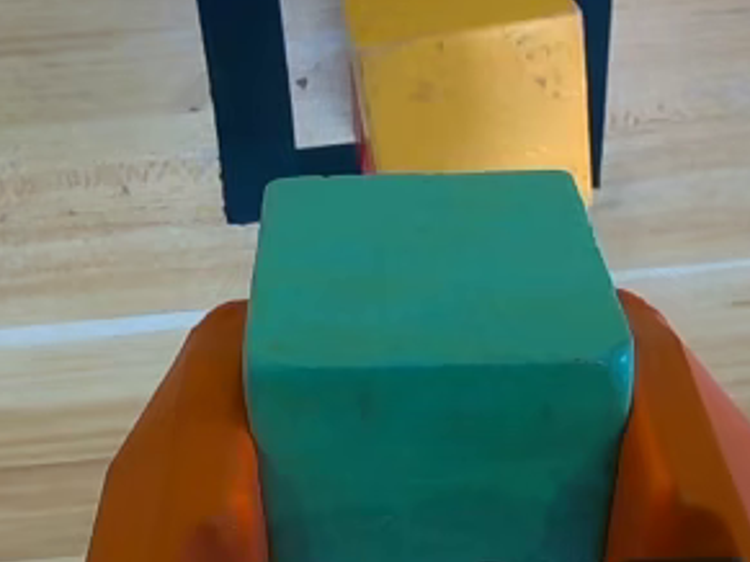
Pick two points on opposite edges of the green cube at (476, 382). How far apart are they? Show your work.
Real span ≈ 4.0 cm
Edge pixels: (245, 390), (632, 378)
Span in the image = √((632 - 245)² + (390 - 378)²) = 387 px
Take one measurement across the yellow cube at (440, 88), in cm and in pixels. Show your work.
Real span ≈ 4.0 cm
Edge pixels: (357, 95), (586, 78)
Span in the image = √((586 - 357)² + (95 - 78)²) = 230 px
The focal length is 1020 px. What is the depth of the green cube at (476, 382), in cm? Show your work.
Distance from the camera = focal length × real span / span in the image = 1020 × 4.0 / 387 = 10.5 cm
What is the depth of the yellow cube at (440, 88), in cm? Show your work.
Distance from the camera = focal length × real span / span in the image = 1020 × 4.0 / 230 = 17.7 cm
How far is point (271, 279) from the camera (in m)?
0.115
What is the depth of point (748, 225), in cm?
28.7
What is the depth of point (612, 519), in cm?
11.4
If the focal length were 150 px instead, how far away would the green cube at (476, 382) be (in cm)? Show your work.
Distance from the camera = focal length × real span / span in the image = 150 × 4.0 / 387 = 1.6 cm
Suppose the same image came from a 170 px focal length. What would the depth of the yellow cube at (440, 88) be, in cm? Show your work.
Distance from the camera = focal length × real span / span in the image = 170 × 4.0 / 230 = 3.0 cm
